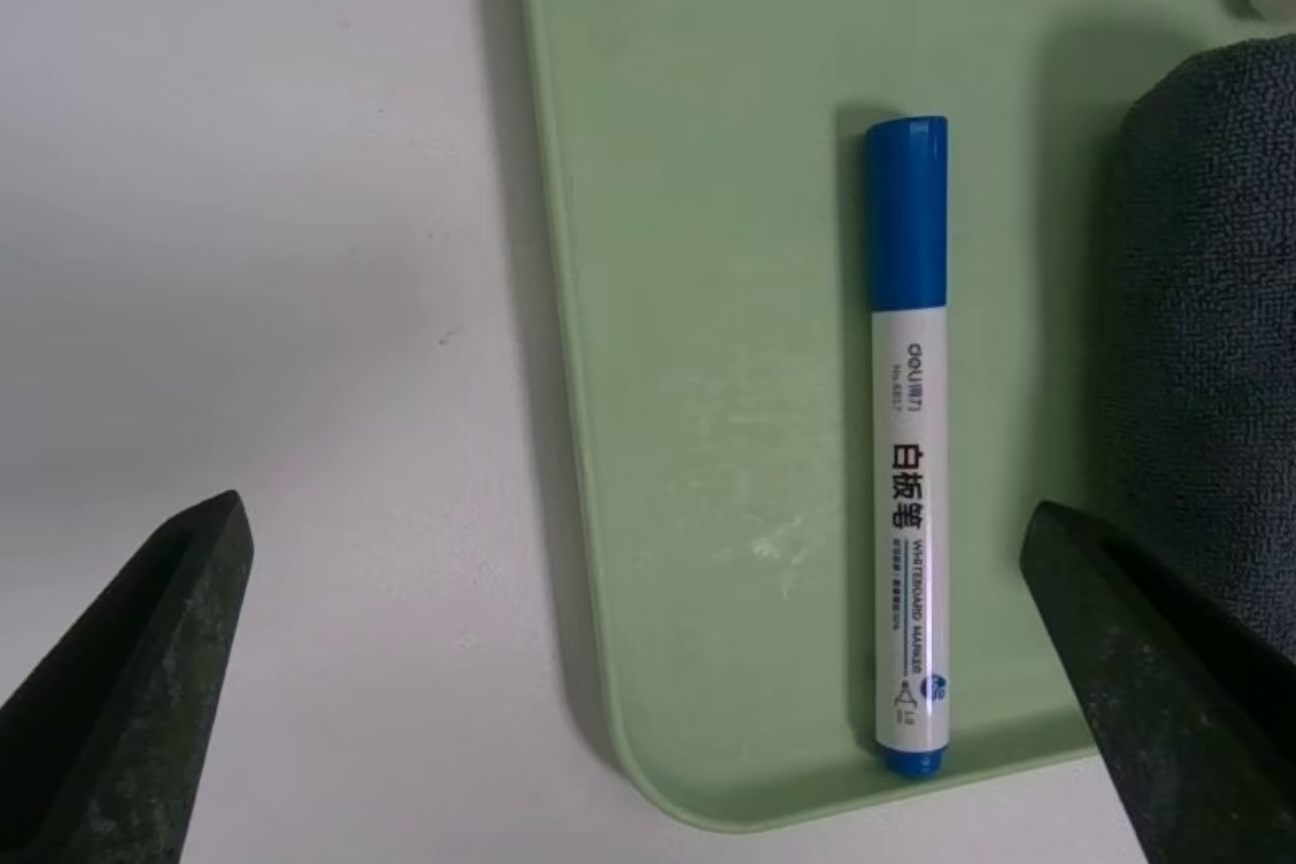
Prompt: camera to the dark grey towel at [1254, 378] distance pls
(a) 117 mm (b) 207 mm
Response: (b) 207 mm

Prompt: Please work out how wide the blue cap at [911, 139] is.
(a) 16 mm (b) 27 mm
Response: (a) 16 mm

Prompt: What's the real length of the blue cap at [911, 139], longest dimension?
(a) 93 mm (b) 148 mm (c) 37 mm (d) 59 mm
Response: (c) 37 mm

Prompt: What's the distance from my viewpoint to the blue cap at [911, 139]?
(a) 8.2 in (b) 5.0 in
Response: (a) 8.2 in

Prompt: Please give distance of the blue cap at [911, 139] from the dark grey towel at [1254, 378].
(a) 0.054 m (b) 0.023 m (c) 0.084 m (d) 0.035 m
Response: (c) 0.084 m

